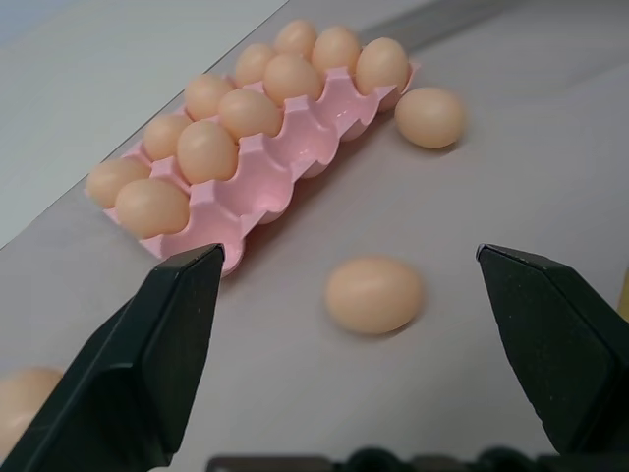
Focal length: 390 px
In terms of distance to the camera, which is greater: the point at <124, 267> or the point at <528, 393>?
I think the point at <124, 267>.

the depth at the point at <236, 231>, in inches?
Around 9.0 inches.

More than 1.1 inches between the camera and the point at <119, 343>? (Y/N)
Y

Could you estimate how far the point at <331, 131> is from the camera, in inches?
About 10.0 inches from the camera.

how far is it the point at <119, 343> to the point at <331, 131>
I need it in inches.
I get 8.5 inches.

depth of the point at <212, 41>
I need it in inches.
16.5 inches.

